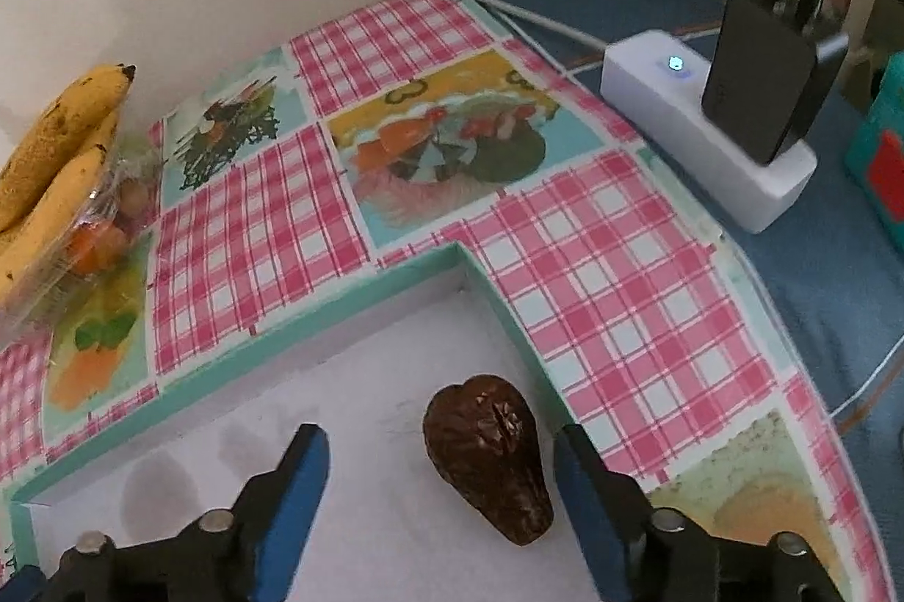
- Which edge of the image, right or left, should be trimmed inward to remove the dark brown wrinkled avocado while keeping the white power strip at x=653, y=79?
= left
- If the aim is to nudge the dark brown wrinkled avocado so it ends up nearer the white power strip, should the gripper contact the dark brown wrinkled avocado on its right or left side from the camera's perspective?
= left
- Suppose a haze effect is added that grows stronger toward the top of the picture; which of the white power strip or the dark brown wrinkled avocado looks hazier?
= the white power strip
